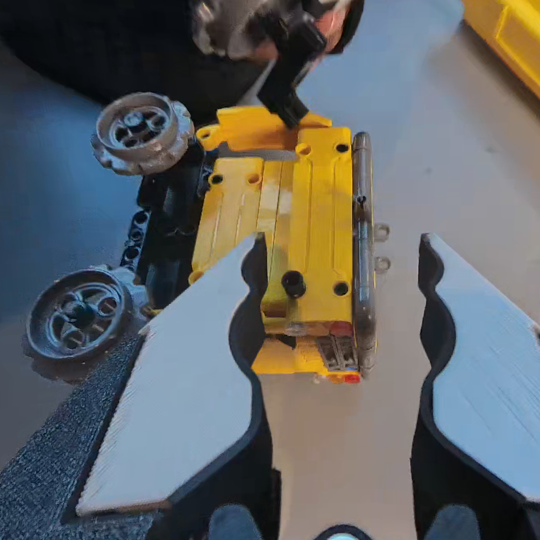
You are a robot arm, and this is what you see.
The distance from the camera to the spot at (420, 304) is 24.4 cm.
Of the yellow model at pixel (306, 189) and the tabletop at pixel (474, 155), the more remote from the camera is the tabletop.
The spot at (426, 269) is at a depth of 11.9 cm.
